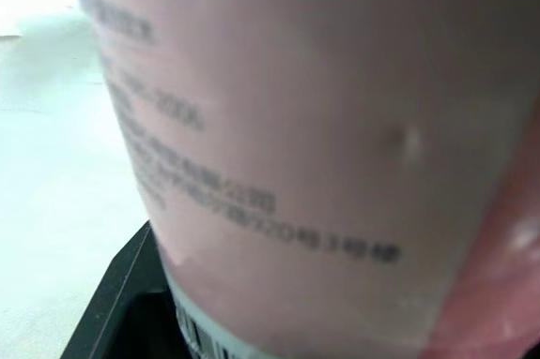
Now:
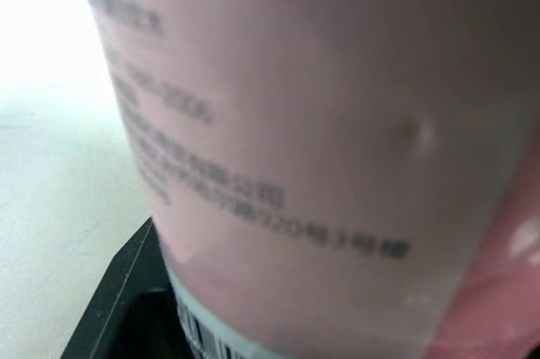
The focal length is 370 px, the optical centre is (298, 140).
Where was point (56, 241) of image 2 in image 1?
[94, 219]
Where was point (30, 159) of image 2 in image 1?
[81, 152]
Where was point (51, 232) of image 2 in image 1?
[90, 212]
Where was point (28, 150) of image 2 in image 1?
[80, 144]
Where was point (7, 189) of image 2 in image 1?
[59, 175]
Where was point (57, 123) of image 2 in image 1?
[106, 124]
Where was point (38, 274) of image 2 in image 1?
[77, 244]
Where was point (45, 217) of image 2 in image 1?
[87, 200]
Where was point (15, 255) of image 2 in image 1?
[60, 227]
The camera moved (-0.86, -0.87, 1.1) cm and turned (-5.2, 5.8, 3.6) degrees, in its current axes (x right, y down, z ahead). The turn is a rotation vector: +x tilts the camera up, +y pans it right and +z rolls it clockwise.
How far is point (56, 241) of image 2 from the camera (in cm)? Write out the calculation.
In image 1: (94, 219)
Lens distortion: small
With the camera's turn undone = (94, 219) rotated by (5.2, -5.8, -3.6) degrees = (51, 203)
Disparity in y = 203 - 241 = -38 px
Pixels from centre = 203 - 140 = 63 px
Depth = (focal length * move down - pixels from centre * move ahead) / disparity = (370 * (-0.87) - 63 * 1.1) / (-38) = (-321.9 - 69.3) / (-38) = -391.2 / (-38) = 10.3 cm
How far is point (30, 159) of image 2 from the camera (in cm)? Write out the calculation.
In image 1: (81, 152)
Lens distortion: small
With the camera's turn undone = (81, 152) rotated by (5.2, -5.8, -3.6) degrees = (28, 134)
Disparity in y = 134 - 159 = -25 px
Pixels from centre = 134 - 140 = -6 px
Depth = (focal length * move down - pixels from centre * move ahead) / disparity = (370 * (-0.87) - (-6) * 1.1) / (-25) = (-321.9 - (-6.6)) / (-25) = -315.3 / (-25) = 12.6 cm
